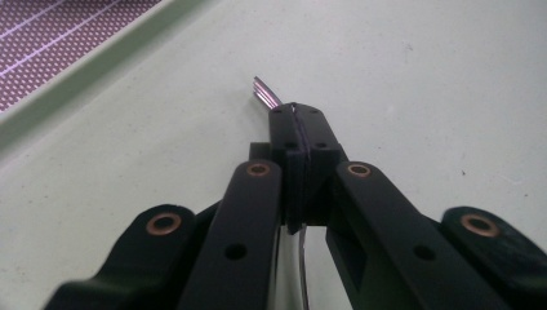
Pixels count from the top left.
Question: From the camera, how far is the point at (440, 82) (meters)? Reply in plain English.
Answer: Close to 0.153 metres.

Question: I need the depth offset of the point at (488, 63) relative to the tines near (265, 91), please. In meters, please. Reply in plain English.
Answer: by 0.035 metres

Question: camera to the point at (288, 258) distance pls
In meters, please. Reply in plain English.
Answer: Close to 0.120 metres.

